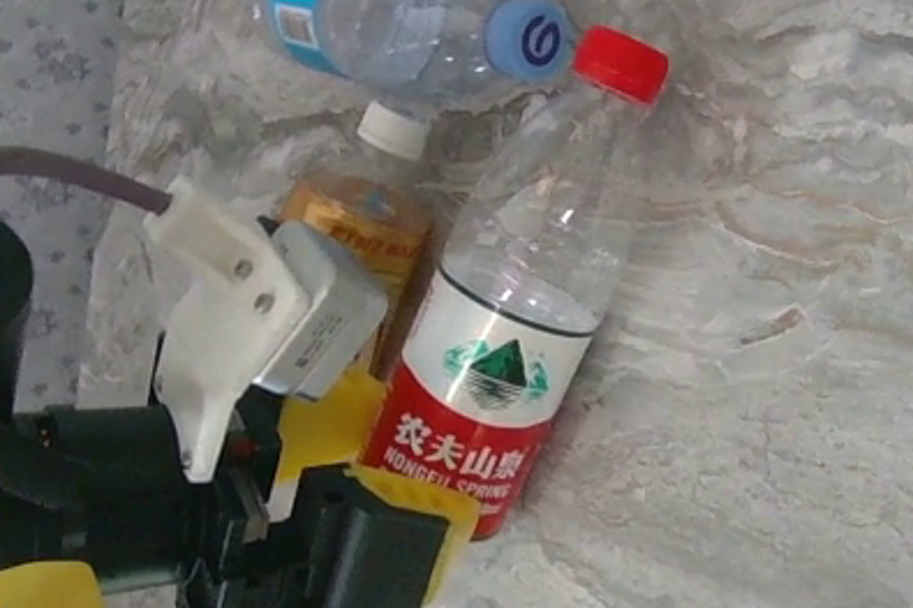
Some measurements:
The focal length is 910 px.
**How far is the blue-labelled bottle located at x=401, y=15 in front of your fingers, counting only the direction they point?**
Close to 32.0 centimeters.

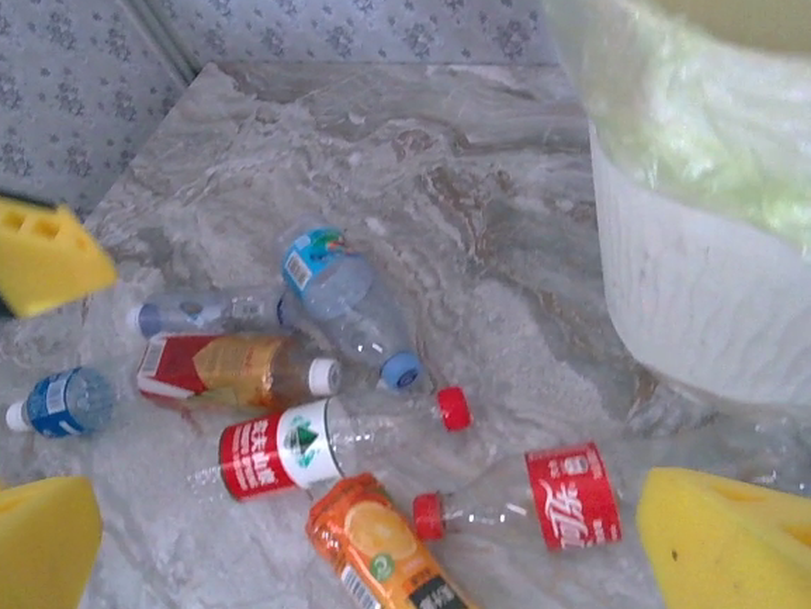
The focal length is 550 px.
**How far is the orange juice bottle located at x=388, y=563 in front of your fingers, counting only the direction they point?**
Close to 16.8 centimeters.

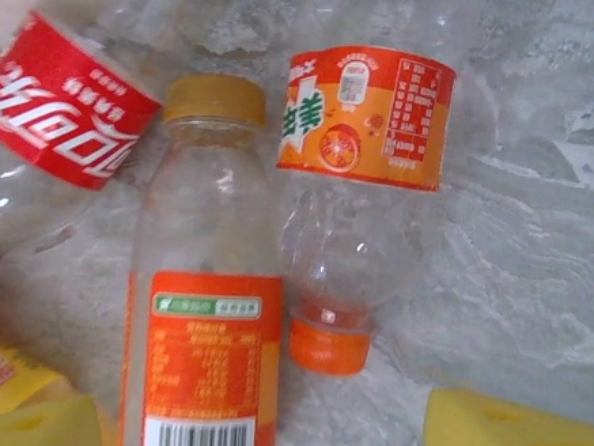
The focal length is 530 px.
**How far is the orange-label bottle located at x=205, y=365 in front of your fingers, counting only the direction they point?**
Close to 6.6 centimeters.

